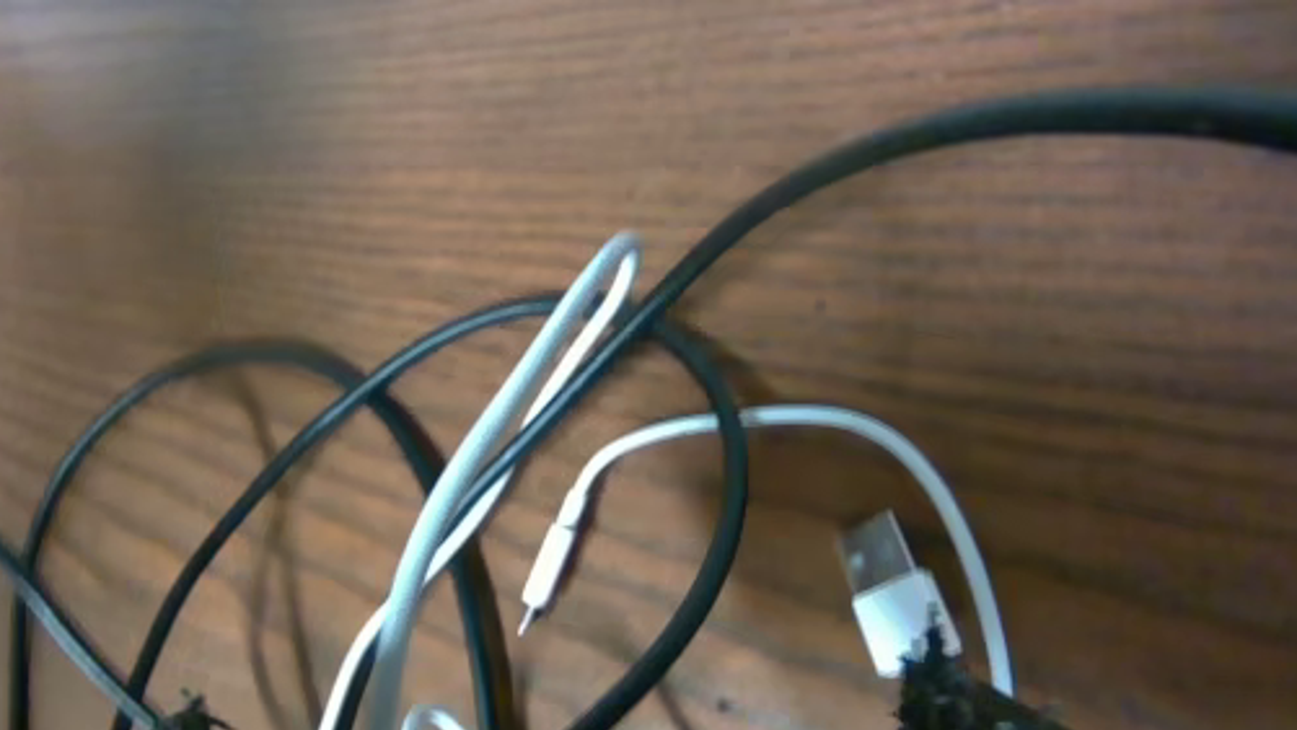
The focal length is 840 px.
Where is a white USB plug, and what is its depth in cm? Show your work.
Location: (899, 609)
Endpoints: (856, 609), (930, 578)
Size in pixels = √((930 − 856)² + (609 − 578)²) = 80 px
Physical size ≈ 1.3 cm
Depth = focal length × physical size ÷ size in pixels = 840 × 1.3 ÷ 80 = 13.7 cm
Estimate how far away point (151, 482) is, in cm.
25.7
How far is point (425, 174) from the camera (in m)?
0.227
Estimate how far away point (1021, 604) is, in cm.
14.1
